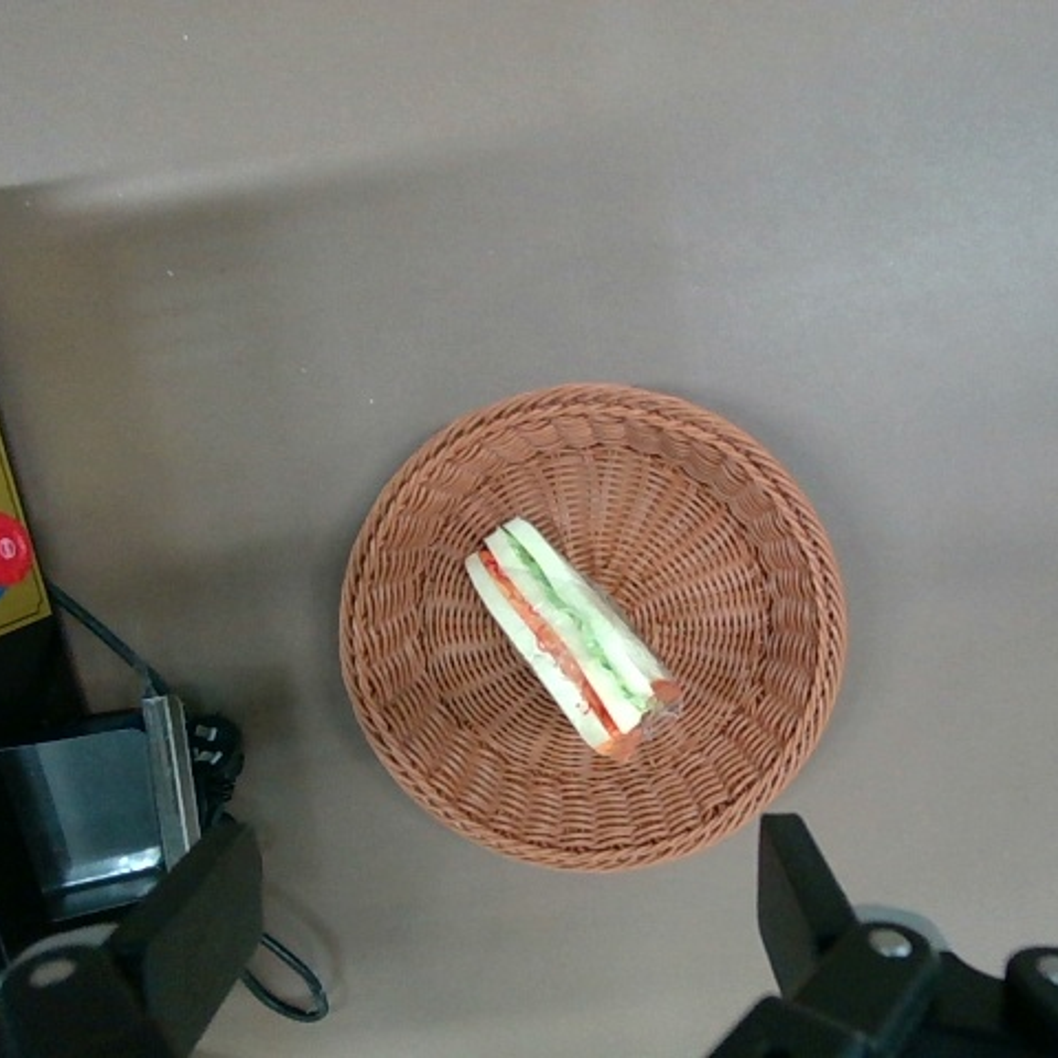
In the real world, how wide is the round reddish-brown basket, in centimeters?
29.2

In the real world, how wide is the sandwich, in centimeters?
5.5

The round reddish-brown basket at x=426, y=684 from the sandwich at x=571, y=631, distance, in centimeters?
13.7

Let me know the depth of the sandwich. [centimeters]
45.4

